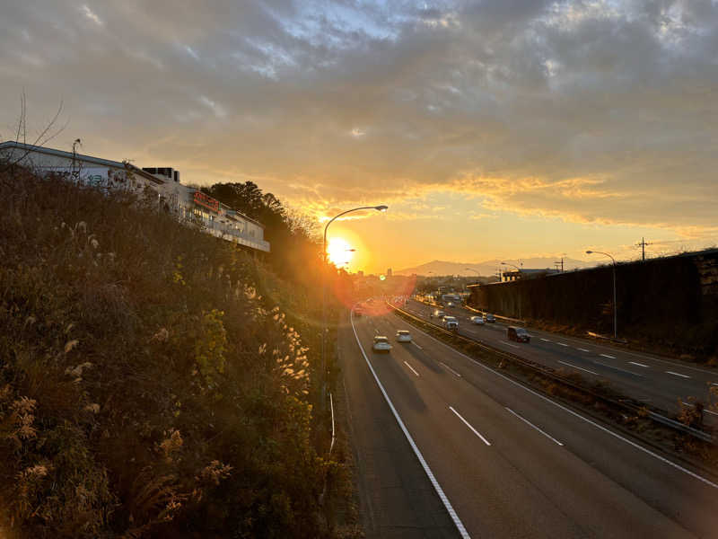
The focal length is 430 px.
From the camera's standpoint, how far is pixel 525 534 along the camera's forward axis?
11008 millimetres

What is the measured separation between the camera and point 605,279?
192ft

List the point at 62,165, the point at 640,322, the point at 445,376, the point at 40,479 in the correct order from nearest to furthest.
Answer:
1. the point at 40,479
2. the point at 62,165
3. the point at 445,376
4. the point at 640,322

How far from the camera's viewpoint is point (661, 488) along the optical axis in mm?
13273

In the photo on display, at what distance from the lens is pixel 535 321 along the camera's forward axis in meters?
76.2

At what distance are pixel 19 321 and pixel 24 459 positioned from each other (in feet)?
9.74

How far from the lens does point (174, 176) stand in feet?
156

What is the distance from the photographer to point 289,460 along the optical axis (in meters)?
10.9

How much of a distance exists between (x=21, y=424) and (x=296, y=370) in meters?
12.0

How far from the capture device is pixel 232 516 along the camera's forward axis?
8344 mm

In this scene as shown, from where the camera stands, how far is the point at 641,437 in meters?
18.0

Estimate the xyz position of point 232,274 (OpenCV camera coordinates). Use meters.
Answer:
(-6.47, 0.25, 21.91)

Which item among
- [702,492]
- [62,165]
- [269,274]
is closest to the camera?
[702,492]

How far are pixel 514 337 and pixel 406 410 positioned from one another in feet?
109

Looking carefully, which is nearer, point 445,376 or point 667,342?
point 445,376

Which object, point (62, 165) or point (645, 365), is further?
point (645, 365)

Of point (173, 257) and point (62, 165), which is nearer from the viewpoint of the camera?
point (173, 257)

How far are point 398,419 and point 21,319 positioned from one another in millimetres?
17512

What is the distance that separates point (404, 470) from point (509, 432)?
615 cm

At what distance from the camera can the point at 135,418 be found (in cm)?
827

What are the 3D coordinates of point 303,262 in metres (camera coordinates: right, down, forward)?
(-9.76, -1.19, 75.50)

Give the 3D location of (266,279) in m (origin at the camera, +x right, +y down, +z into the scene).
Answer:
(-6.96, 0.77, 31.98)

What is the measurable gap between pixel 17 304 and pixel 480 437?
17107mm
